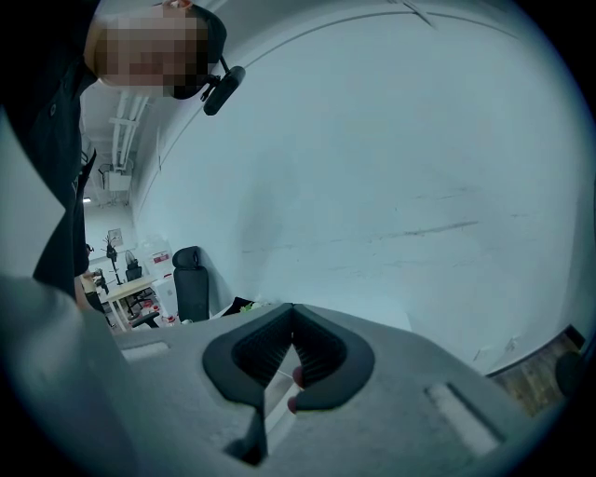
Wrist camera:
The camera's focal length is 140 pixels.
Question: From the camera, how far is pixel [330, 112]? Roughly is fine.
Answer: about 41 cm

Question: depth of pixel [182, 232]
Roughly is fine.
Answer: about 104 cm

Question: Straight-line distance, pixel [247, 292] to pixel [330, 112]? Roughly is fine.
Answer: about 95 cm

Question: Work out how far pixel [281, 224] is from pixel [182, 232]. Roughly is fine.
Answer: about 104 cm

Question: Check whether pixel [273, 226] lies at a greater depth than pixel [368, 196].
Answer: yes

